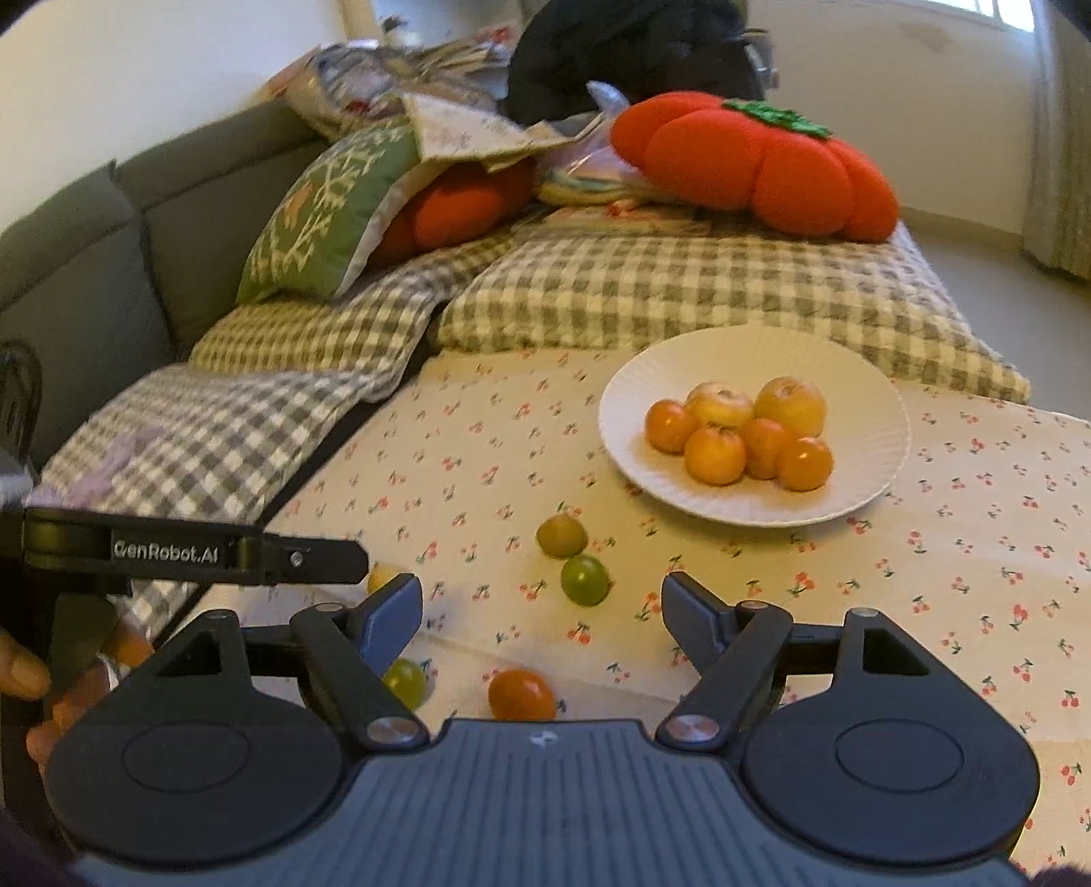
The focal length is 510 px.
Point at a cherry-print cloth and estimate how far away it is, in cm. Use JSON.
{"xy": [955, 546], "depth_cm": 24.0}
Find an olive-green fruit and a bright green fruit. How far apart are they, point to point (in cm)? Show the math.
Olive-green fruit: pixel (562, 535), depth ~ 30.2 cm
Bright green fruit: pixel (584, 579), depth ~ 27.2 cm
Gap in the image plane ~ 2.3 cm
Depth gap = 30.2 - 27.2 = 3.0 cm
Total distance = sqrt(gap in the image plane**2 + depth gap**2) = sqrt(2.3**2 + 3.0**2) = 3.8 cm
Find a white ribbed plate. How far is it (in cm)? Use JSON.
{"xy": [867, 403], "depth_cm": 30.0}
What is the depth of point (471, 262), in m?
0.631
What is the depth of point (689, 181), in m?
0.457
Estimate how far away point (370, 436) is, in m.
0.460
